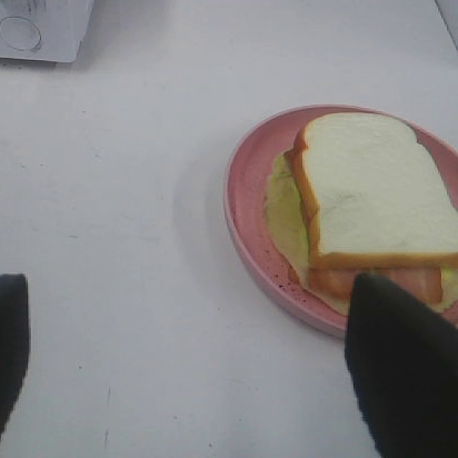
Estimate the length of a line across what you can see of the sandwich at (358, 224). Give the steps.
Actual size ≈ 12.7 cm
Opposite edges: (286, 260), (443, 183)
Size in the image = √((443 - 286)² + (260 - 183)²) = 175 px
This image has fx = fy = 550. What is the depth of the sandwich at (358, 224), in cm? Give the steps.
Distance = focal length × actual size / size in the image = 550 × 12.7 / 175 = 39.9 cm
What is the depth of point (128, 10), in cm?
60.4
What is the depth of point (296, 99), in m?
0.533
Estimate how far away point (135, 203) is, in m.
0.440
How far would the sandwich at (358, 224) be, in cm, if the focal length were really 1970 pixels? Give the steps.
Distance = focal length × actual size / size in the image = 1970 × 12.7 / 175 = 143.0 cm
